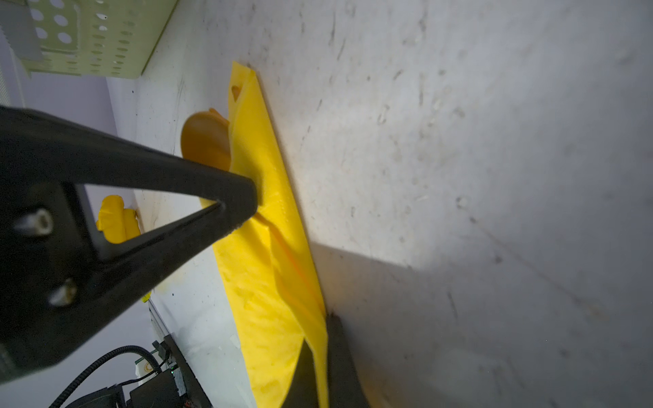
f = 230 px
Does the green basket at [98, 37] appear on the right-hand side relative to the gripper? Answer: nope
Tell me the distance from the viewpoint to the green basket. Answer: 6.9 in
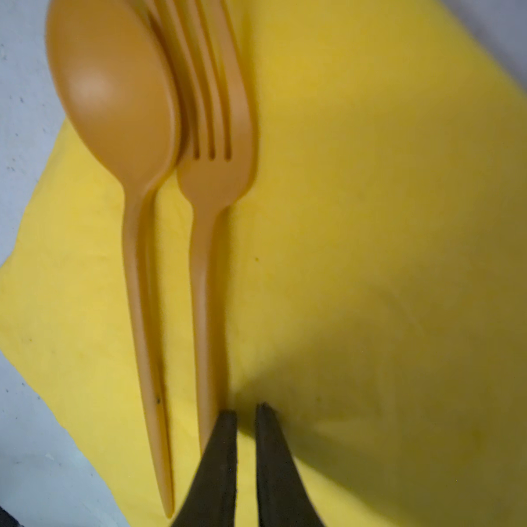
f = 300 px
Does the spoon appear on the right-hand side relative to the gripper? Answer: nope
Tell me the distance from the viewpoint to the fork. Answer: 2.9 in
